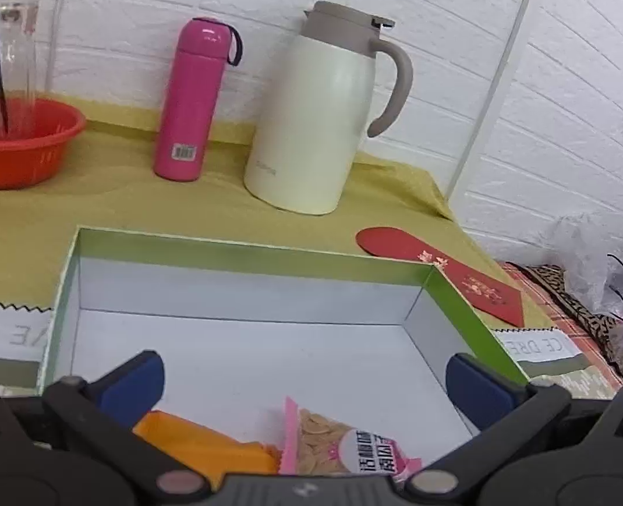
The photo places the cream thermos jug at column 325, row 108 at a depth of forty-eight centimetres.
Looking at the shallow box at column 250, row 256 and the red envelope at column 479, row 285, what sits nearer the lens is the shallow box.
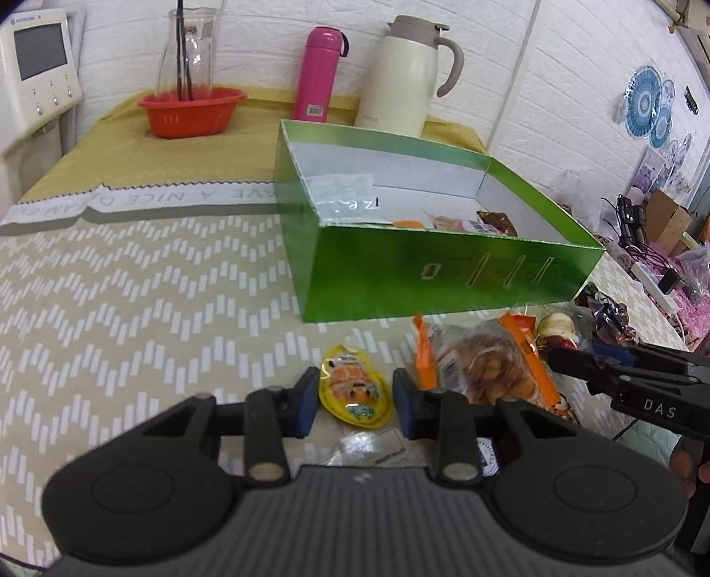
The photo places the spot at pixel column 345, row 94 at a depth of fifty-eight centimetres.
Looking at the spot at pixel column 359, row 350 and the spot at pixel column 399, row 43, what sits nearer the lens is the spot at pixel column 359, row 350.
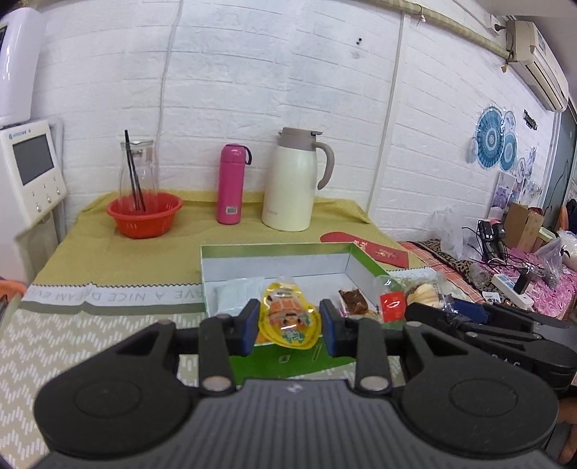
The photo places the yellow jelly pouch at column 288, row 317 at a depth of fifteen centimetres.
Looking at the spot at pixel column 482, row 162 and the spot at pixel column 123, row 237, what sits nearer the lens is the spot at pixel column 123, row 237.
